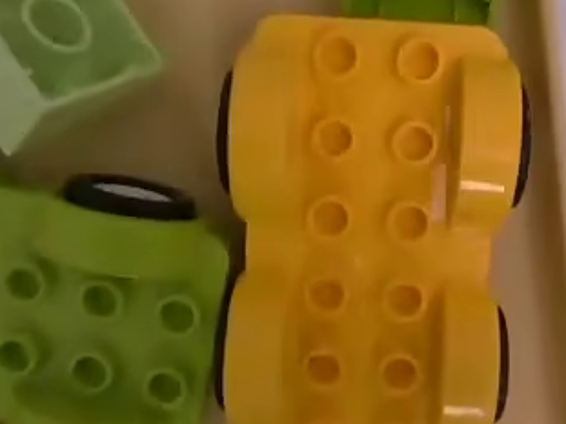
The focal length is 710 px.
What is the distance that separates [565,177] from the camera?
160mm

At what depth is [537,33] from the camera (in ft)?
0.520

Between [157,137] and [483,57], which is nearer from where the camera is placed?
[483,57]

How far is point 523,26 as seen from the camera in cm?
15.9

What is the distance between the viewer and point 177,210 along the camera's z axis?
0.505 ft

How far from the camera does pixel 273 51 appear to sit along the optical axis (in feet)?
0.468

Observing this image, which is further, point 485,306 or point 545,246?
point 545,246

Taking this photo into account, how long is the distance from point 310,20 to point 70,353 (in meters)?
0.086

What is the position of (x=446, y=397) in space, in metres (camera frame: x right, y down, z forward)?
(0.033, 0.037, 0.138)

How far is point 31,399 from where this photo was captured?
15.5 centimetres

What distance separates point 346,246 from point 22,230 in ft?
0.216

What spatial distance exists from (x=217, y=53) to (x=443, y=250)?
68mm

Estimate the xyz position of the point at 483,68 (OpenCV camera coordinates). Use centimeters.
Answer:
(3.9, -2.8, 13.6)

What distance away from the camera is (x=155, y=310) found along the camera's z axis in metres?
0.151

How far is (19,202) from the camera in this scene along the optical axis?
152mm

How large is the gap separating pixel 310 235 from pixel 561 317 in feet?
0.222

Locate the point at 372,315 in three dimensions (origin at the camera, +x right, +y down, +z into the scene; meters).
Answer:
(0.019, 0.022, 0.147)

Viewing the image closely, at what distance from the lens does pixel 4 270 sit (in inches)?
6.06

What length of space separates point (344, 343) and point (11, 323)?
2.78 inches

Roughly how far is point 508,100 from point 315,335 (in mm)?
62
